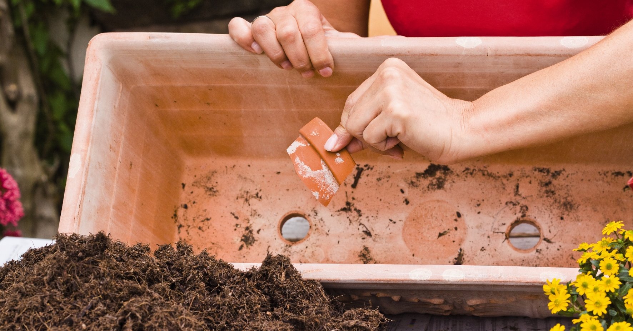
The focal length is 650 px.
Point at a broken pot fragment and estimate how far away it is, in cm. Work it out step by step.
Pixel: (319, 161)
Opposite edges: (305, 124), (333, 196)
Size in pixels = sqrt((333 - 305)**2 + (196 - 124)**2) = 77 px
Physical size ~ 6.3 cm
Distance = focal length * physical size / size in pixels = 650 * 6.3 / 77 = 53.2 cm
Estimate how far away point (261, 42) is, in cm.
52.0
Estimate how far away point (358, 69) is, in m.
0.533
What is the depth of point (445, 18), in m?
0.588
